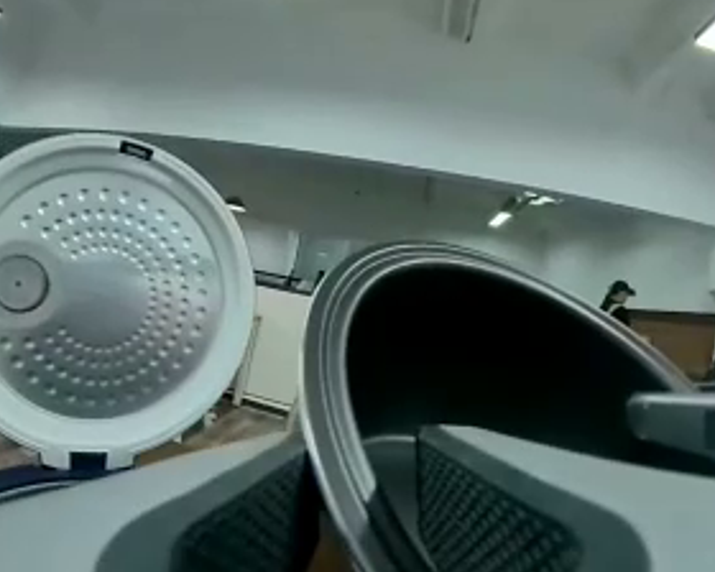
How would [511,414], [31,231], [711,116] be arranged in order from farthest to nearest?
[711,116] > [31,231] > [511,414]

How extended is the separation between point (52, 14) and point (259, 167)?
359.0cm

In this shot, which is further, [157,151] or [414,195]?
[414,195]

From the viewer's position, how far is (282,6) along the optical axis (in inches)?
117.07

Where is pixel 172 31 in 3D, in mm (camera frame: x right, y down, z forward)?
(-1871, -2494, 3129)

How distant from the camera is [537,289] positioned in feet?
0.596

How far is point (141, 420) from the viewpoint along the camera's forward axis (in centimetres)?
30.5

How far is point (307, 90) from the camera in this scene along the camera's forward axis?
2982 mm

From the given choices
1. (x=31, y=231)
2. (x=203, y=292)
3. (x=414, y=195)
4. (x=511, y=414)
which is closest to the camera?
(x=511, y=414)

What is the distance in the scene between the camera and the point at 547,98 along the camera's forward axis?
273.9 cm

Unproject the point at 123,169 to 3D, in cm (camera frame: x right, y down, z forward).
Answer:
(-19.5, -9.3, 28.1)

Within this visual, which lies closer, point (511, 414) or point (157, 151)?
point (511, 414)

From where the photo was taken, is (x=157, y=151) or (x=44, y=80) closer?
(x=157, y=151)

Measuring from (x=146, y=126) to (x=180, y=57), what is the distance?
0.751 metres

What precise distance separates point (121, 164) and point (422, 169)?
2.831 m

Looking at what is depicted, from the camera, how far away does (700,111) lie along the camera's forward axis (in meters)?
2.537

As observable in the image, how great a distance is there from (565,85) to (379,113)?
1.607 metres

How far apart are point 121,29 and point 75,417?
4683mm

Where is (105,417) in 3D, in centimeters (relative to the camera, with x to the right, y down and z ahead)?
(-21.0, 11.5, 28.9)

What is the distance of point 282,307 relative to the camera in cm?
293.5

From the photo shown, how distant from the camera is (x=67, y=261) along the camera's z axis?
0.863 feet

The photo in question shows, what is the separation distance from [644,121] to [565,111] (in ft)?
2.435

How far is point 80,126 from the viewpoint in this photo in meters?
3.288
